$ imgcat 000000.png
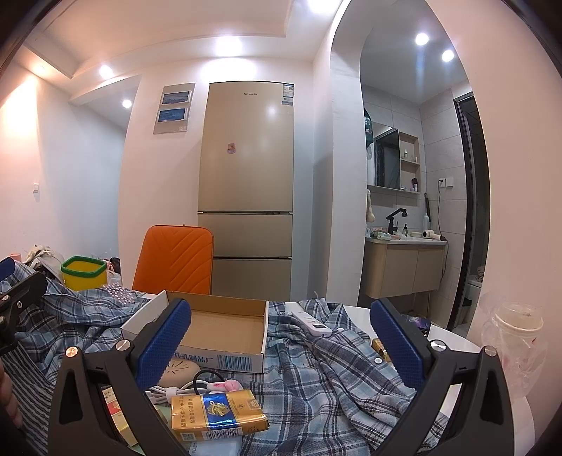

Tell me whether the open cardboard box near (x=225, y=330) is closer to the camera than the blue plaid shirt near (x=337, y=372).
no

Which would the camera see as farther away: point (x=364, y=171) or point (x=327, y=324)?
point (x=364, y=171)

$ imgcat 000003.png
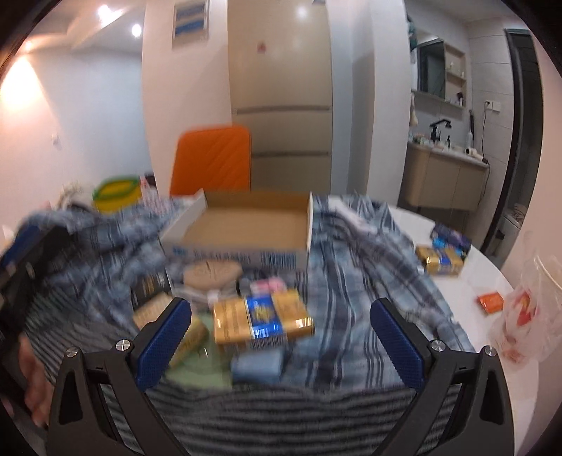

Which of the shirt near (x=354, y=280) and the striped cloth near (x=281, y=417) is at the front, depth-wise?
the striped cloth

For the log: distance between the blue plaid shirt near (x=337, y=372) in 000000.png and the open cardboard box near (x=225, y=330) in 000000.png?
approx. 9.0 in

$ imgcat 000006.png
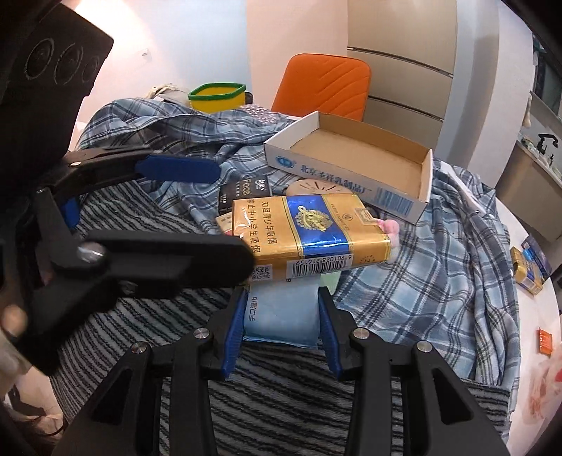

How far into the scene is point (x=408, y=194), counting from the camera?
approx. 8.7 in

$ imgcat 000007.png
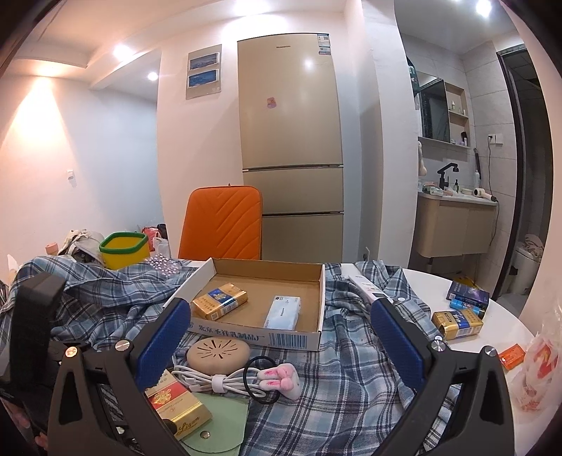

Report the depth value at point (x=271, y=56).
approx. 34.2 in

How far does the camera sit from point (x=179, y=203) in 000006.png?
approx. 10.8 in

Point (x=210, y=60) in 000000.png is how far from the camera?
approx. 57.2 in

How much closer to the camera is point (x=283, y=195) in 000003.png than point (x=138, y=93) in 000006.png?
48.5 in

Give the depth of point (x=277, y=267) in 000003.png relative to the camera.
approx. 12.2 in

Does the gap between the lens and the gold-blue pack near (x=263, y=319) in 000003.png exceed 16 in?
no

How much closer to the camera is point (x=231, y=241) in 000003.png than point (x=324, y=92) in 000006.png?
8.6 in

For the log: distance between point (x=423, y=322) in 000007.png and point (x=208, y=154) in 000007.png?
approx. 68.6 in

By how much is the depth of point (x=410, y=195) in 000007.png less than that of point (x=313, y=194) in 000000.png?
23.1 in

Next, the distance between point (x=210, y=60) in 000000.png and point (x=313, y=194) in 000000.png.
approx. 64.9 in

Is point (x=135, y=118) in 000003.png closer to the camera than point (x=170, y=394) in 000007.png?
no

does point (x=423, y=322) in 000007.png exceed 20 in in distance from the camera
no

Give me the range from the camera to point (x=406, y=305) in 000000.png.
approx. 75.4 in

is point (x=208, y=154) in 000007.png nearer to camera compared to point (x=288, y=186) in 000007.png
no

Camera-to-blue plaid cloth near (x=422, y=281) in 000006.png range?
approx. 7.5 in

